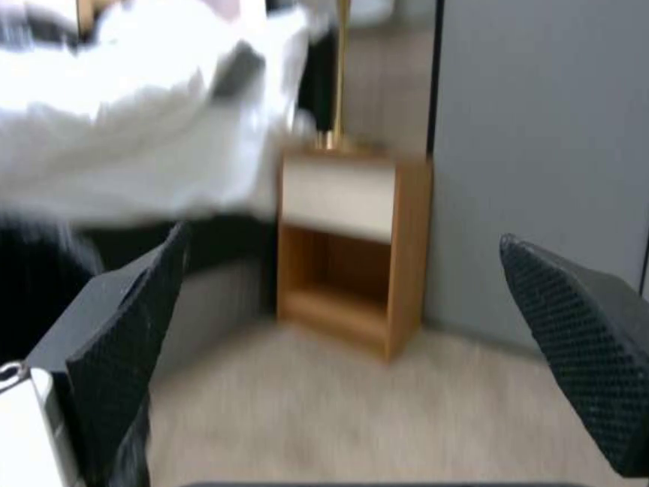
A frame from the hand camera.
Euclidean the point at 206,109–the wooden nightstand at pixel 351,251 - 25 inches
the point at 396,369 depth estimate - 40 inches
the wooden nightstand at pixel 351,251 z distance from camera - 52 inches
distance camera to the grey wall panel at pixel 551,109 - 39 inches
